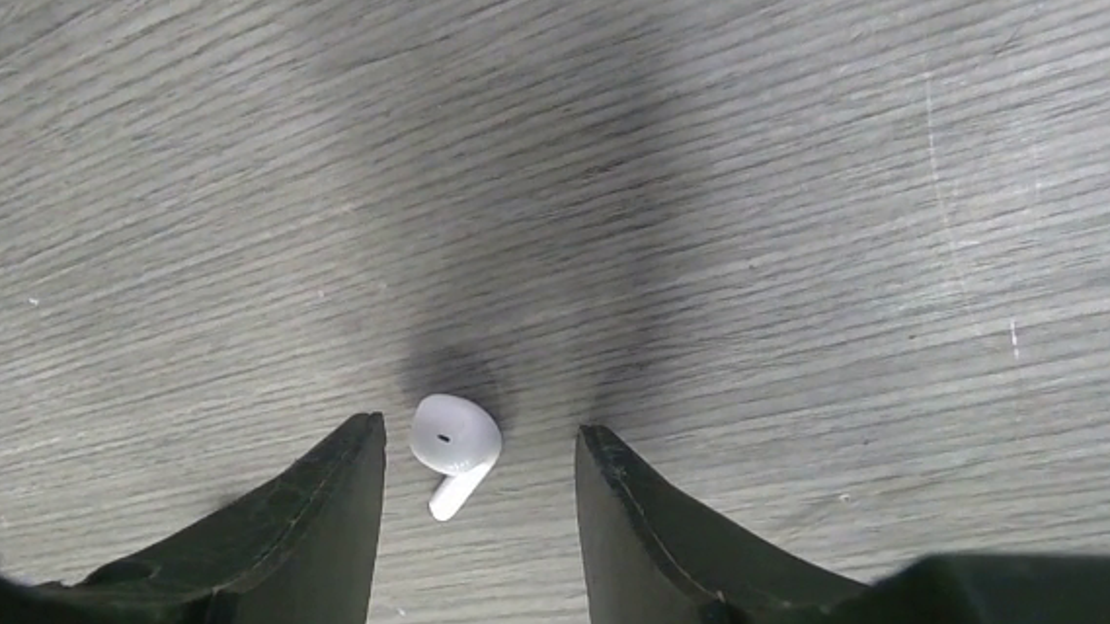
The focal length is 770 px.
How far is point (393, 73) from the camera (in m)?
0.13
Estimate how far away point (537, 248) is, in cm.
13.7
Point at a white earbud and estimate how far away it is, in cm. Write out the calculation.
Pixel: (455, 437)
Edges: (422, 462), (500, 438)
Size in pixels = √((500 − 422)² + (462 − 438)²) = 82 px
Actual size ≈ 1.7 cm
Distance from the camera = focal length × actual size / size in pixels = 770 × 1.7 / 82 = 16.0 cm
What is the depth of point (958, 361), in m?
0.13
